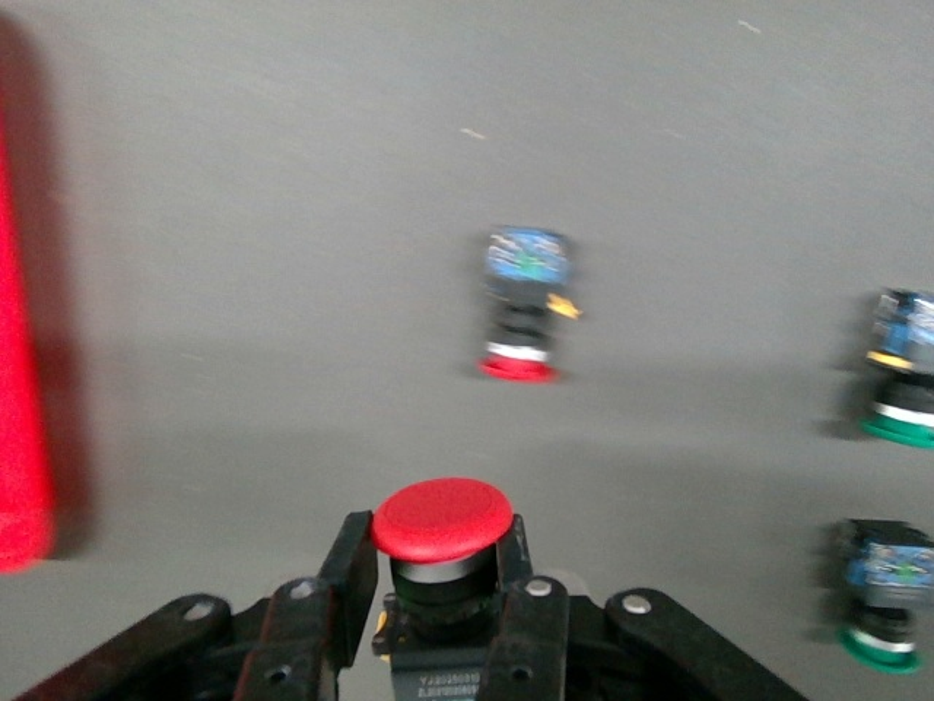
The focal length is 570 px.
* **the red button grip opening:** 4 centimetres
